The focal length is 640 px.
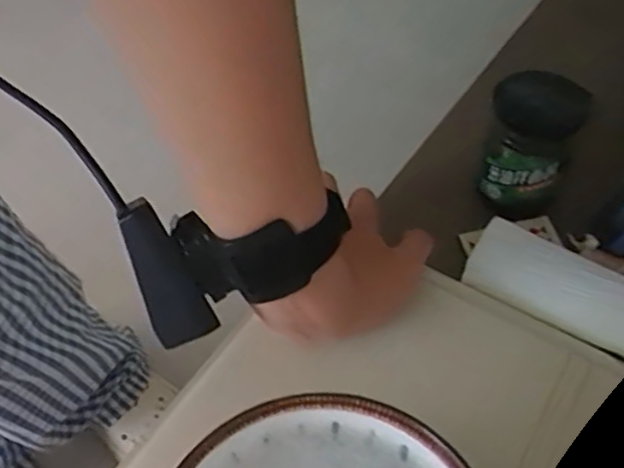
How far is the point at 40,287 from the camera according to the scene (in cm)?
53.9

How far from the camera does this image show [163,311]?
306 mm

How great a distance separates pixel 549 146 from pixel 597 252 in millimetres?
75

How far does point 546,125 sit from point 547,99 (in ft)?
0.05

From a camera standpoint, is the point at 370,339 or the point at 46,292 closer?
the point at 370,339

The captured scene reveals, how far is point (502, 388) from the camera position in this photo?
347 mm

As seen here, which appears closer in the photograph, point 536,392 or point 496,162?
point 536,392

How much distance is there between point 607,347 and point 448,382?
92 millimetres

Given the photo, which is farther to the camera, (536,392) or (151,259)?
(536,392)

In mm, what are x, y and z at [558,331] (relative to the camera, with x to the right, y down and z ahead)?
(141, 56, 363)

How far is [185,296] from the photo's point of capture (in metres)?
0.30

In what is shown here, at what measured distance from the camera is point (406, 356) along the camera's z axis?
35.4cm

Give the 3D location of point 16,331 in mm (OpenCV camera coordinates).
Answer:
(-232, 77, 499)

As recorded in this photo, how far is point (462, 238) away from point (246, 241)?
8.03 inches

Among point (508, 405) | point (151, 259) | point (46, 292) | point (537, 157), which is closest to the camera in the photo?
point (151, 259)

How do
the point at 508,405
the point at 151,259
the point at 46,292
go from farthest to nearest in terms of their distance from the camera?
the point at 46,292 > the point at 508,405 > the point at 151,259

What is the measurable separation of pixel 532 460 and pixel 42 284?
16.28 inches

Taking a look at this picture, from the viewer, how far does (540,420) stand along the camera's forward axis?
13.26 inches

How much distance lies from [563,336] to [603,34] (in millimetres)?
492

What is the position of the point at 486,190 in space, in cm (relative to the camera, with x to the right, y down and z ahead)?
(12.2, -3.0, 44.3)

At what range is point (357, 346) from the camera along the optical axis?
1.147 feet

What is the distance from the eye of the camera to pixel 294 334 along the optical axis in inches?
12.92

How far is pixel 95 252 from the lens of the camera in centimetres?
104.3
